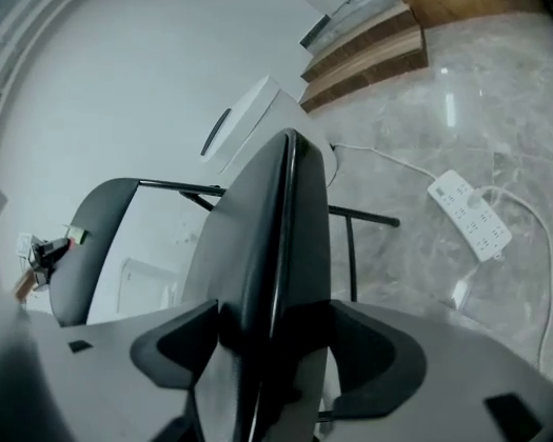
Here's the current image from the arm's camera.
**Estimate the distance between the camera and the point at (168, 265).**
Approximately 105.3 cm.

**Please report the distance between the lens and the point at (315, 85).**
Approximately 105.1 cm.

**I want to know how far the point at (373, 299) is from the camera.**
Approximately 36.8 cm.

